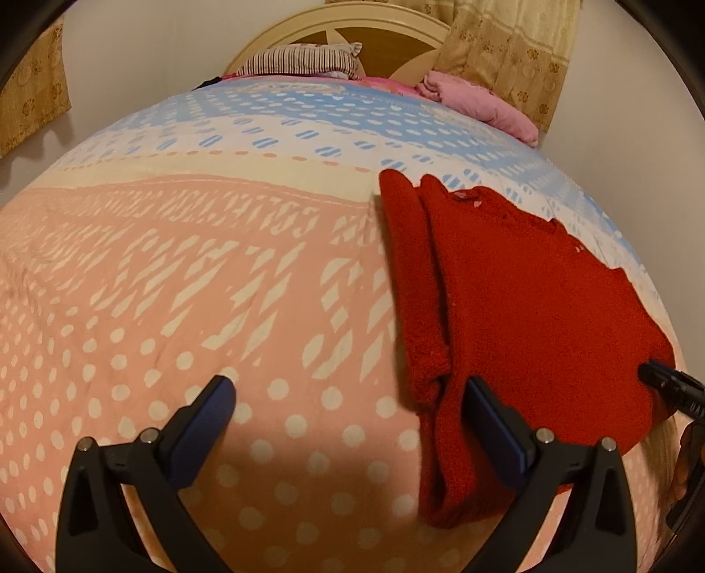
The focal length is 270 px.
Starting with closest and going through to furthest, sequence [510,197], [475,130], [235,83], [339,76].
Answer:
[510,197] → [475,130] → [235,83] → [339,76]

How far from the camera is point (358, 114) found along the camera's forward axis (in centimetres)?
42.4

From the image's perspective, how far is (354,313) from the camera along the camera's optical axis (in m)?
0.137

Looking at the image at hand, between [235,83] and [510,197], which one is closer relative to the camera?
[510,197]

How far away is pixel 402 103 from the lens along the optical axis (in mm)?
624

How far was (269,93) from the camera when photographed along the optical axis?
0.531 m

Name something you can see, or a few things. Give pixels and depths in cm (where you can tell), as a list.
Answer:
- striped pillow (299, 61)
- pink blanket (476, 102): 81.0 cm
- sweater (520, 308): 13.6 cm
- round headboard (344, 26)

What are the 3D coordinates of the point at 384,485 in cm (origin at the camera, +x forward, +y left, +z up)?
(8.5, -1.6, -7.2)

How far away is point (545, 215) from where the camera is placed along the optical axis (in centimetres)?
29.6

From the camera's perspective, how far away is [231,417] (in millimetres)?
95

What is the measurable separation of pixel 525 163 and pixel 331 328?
69.7 centimetres

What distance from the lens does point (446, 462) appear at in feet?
0.275

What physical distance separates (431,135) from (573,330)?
439 mm

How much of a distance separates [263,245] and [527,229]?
9.49 inches

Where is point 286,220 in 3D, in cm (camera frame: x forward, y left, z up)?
(17.6, 4.0, 5.5)

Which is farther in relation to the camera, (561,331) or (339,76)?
(339,76)

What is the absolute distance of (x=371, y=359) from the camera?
0.121 meters

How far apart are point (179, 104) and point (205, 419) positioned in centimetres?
76.6
